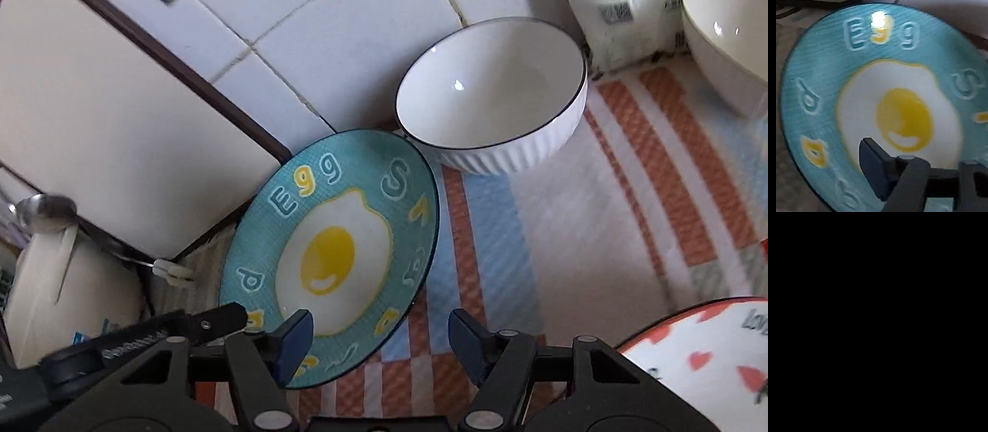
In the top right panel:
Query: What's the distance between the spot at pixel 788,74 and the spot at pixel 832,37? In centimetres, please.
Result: I'd say 5.7 centimetres.
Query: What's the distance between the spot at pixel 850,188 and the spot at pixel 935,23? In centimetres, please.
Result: I'd say 17.5 centimetres.
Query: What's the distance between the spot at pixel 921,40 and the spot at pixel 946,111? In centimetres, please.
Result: I'd say 7.1 centimetres.
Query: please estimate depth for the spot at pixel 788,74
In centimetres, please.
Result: About 18.6 centimetres.
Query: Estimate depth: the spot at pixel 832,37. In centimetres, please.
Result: It's roughly 22.6 centimetres from the lens.
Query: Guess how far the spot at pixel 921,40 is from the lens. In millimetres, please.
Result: About 270 millimetres from the camera.
